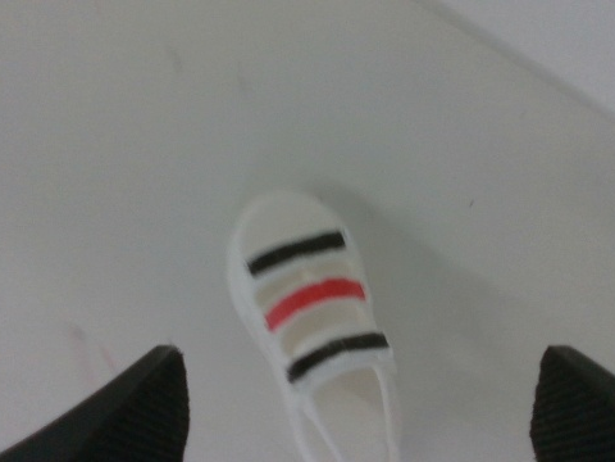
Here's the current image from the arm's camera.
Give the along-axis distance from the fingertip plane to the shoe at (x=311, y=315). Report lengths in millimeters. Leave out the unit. 96
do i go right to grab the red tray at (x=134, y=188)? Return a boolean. not in frame
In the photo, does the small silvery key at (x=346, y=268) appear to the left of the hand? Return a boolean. small silvery key not visible
